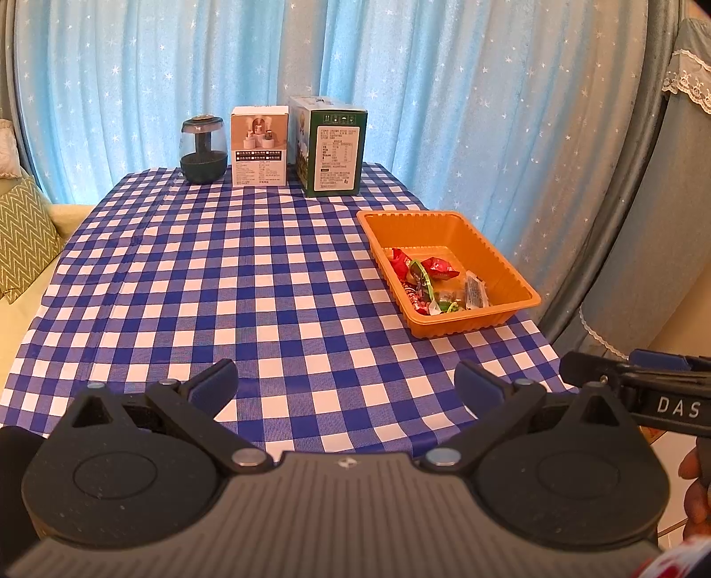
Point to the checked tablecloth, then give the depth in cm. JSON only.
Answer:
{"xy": [249, 276], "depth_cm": 50.3}

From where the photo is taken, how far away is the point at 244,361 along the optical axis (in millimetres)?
377

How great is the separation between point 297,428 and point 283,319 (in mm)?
163

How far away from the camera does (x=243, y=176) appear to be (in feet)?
2.46

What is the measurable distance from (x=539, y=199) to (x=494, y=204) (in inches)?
8.81

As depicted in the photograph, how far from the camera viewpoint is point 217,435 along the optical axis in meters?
0.07

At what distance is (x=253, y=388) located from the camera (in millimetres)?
350

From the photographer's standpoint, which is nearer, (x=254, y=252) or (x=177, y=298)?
(x=177, y=298)

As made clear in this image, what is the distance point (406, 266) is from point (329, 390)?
0.25 meters

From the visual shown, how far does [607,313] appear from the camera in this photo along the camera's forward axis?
3.285 ft

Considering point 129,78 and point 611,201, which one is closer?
point 129,78

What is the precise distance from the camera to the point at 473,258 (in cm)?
55.5

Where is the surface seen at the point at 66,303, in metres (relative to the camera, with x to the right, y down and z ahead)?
(-0.451, 0.035, 0.393)

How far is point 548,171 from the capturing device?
104.1cm

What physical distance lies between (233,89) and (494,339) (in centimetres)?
100.0

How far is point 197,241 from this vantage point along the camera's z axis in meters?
0.56

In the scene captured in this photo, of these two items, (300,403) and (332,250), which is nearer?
(300,403)

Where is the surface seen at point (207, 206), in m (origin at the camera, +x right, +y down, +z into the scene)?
(-0.303, -0.163, 0.667)
